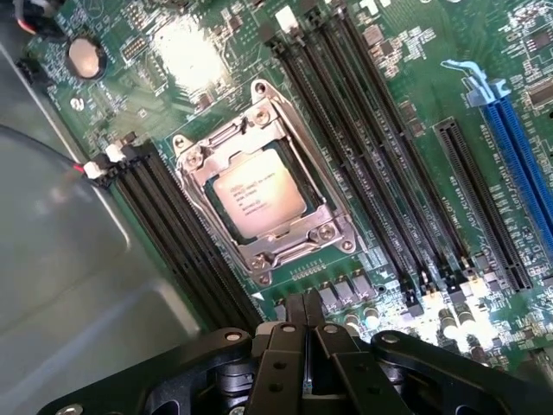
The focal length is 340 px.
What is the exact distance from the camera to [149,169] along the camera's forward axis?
203 mm

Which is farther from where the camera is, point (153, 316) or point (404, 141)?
point (153, 316)

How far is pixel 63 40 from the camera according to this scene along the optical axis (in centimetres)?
19.1

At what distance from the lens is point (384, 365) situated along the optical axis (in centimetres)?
9.7

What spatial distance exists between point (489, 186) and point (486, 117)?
33 millimetres

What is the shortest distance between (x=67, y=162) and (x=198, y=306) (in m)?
0.120

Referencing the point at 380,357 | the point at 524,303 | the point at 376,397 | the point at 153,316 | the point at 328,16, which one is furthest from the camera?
the point at 153,316

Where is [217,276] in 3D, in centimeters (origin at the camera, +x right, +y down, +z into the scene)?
(-3.7, 4.1, 21.6)

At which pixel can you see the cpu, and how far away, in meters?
(259, 192), 0.183 meters

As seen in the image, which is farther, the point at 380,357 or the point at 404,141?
the point at 404,141

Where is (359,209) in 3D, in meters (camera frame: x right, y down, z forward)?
(0.044, -0.001, 0.180)

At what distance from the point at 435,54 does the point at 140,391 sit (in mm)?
167

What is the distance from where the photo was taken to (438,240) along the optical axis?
17.2 centimetres

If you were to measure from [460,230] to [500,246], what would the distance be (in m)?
0.019

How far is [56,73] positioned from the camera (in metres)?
0.202

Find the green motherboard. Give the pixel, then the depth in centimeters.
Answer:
(407, 130), 15.9 centimeters

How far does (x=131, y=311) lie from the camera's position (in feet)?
0.655

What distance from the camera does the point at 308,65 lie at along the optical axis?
16.1 centimetres

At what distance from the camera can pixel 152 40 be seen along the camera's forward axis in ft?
0.592
